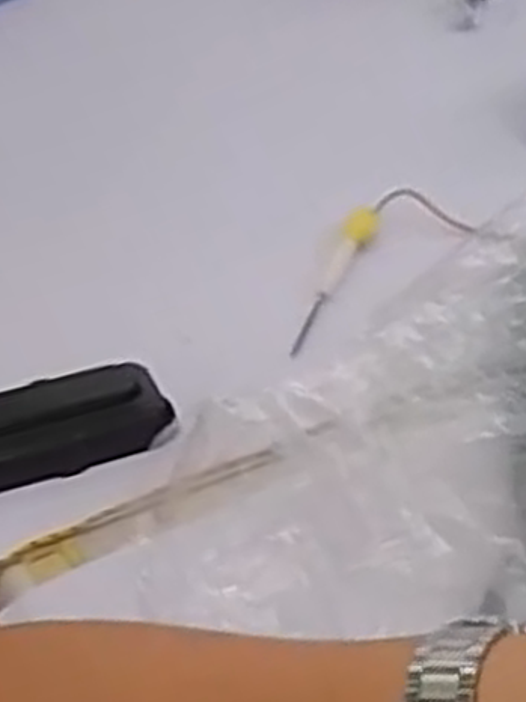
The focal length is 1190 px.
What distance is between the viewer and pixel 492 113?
0.953m

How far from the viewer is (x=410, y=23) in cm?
97.5

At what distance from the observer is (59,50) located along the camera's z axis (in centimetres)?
101.8

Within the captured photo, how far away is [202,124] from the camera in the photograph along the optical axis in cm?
101.8

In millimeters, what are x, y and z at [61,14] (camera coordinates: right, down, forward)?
(-160, -268, 1009)

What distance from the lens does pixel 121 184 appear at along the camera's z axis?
1.038 metres

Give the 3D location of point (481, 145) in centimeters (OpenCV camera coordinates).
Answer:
(17.6, -16.3, 96.4)

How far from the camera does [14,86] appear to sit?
1.036m

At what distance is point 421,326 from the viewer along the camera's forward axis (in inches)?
19.35

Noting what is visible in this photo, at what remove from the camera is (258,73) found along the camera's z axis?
101.9 cm

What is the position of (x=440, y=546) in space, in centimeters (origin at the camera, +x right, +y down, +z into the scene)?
(7.1, 7.8, 46.9)

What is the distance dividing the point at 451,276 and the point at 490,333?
3.7 centimetres

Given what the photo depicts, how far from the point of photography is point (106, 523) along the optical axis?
1.751 feet

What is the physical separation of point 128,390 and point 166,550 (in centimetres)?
8.9
